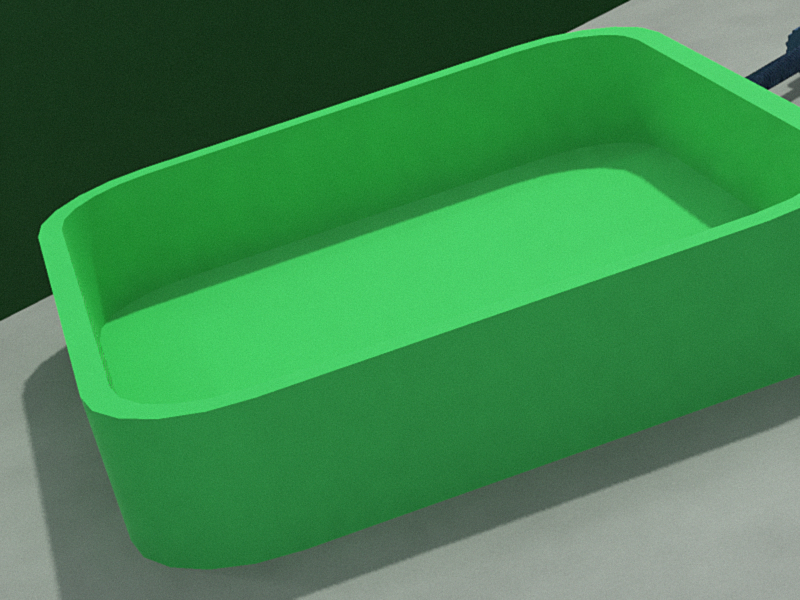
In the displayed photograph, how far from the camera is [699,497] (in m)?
0.504

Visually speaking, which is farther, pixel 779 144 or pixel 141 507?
pixel 779 144

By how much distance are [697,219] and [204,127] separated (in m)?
0.467

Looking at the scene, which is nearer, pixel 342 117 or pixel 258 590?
pixel 258 590

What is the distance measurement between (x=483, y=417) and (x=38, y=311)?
0.270 metres

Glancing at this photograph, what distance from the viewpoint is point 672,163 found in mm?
715

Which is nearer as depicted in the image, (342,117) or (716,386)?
(716,386)

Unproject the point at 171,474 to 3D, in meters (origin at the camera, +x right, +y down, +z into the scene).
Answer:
(-0.055, 0.042, 0.530)

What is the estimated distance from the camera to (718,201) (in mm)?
671

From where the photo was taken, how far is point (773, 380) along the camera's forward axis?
54.8cm

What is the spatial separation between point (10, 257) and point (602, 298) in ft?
1.789

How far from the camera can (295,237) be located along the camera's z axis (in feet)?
2.444

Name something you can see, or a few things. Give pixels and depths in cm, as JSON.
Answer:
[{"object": "bolt", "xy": [780, 65], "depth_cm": 75.0}]

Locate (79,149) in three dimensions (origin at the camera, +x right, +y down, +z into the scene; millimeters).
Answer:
(-151, -71, 1043)

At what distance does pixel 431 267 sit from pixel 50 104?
39.4cm

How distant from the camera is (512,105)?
29.46 inches

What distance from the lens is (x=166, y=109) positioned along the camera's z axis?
1.071 meters

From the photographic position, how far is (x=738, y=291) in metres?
0.539
